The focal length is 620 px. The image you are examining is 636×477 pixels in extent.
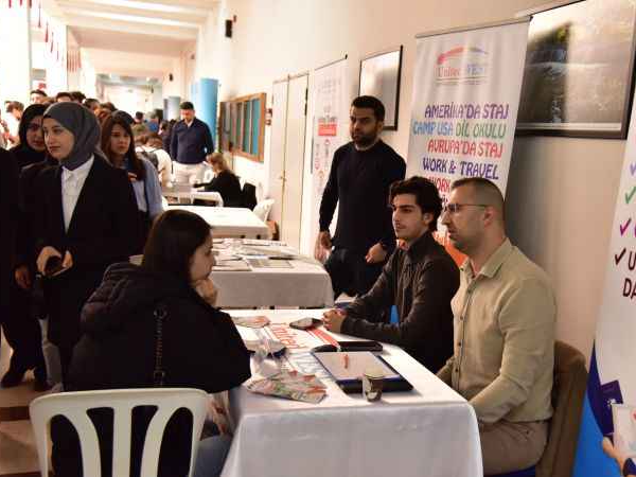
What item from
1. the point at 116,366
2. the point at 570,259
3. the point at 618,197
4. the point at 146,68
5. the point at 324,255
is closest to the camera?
the point at 116,366

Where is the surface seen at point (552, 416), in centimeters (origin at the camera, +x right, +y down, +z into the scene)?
(75, 57, 197)

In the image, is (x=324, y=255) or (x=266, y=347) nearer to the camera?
(x=266, y=347)

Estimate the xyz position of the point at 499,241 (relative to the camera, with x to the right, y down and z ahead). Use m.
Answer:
(0.60, 0.01, 2.04)

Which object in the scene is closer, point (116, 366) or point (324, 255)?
point (116, 366)

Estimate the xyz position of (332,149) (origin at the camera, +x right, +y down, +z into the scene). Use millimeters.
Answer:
(118, -728, 5059)

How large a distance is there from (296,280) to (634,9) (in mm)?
1884

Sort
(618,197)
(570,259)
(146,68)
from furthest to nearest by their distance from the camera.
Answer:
(146,68)
(570,259)
(618,197)

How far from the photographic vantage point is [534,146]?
267cm

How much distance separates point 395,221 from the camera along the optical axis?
8.00ft

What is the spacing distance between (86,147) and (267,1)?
20.2 feet

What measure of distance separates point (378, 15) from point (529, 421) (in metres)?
3.25

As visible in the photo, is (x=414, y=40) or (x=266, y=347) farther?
(x=414, y=40)

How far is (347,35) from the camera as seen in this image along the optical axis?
5000 mm

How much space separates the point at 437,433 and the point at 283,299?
1602 millimetres

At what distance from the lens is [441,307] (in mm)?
2215

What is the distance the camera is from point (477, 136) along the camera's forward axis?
279 cm

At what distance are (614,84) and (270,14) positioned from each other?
6360 millimetres

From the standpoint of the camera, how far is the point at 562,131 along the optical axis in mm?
2480

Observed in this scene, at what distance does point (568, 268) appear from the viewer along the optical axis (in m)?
2.42

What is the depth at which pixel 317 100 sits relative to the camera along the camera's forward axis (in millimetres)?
5484

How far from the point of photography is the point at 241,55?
396 inches

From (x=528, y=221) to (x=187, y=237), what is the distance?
5.47ft
